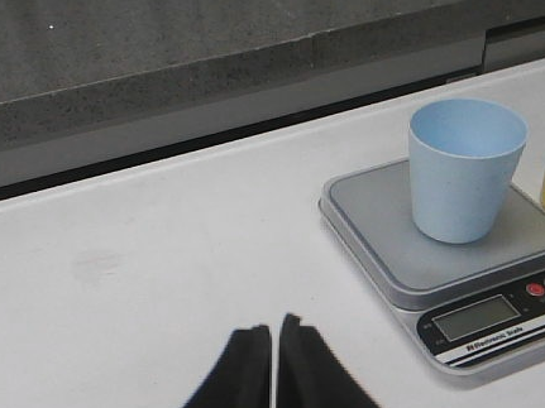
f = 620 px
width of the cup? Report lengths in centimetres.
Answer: ~6.5 centimeters.
